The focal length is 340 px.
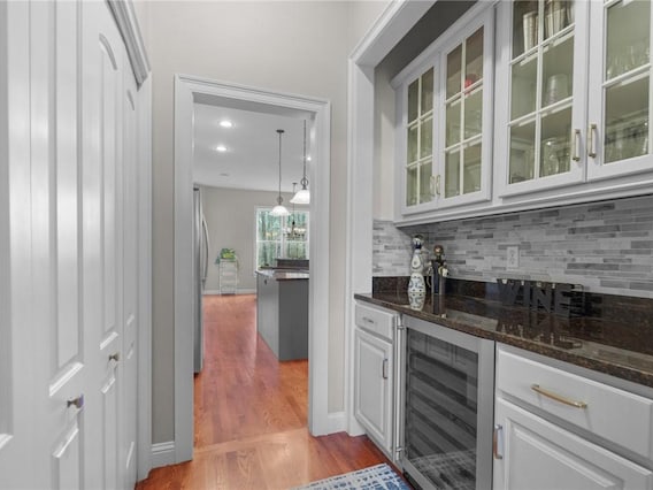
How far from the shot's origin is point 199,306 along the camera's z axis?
10.2ft

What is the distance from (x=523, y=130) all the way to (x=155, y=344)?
2106 millimetres

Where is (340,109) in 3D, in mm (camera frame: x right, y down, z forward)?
(94, -885, 2232)

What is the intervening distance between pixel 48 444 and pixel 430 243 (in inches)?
85.1

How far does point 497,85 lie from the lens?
60.7 inches

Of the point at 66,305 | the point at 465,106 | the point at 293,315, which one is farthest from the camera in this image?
the point at 293,315

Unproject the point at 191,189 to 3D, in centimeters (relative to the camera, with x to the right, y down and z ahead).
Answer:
(-76, -31, 193)

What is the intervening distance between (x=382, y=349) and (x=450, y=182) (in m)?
0.98

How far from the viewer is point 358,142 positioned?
216cm

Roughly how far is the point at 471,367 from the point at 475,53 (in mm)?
1461

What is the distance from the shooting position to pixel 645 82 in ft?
3.42

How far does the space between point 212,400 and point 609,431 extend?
2.52m

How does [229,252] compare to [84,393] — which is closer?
[84,393]

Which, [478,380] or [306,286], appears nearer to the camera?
[478,380]

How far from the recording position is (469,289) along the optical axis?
6.67ft

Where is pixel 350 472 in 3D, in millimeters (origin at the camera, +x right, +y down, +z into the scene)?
(125, 1205, 1807)

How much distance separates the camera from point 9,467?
0.56 meters

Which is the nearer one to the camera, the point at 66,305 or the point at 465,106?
the point at 66,305

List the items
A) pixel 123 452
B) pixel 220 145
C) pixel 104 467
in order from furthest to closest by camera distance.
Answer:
pixel 220 145, pixel 123 452, pixel 104 467

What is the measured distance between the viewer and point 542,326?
126cm

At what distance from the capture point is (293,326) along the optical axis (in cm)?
364

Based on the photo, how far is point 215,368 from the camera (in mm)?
3385

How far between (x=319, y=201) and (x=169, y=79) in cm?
108
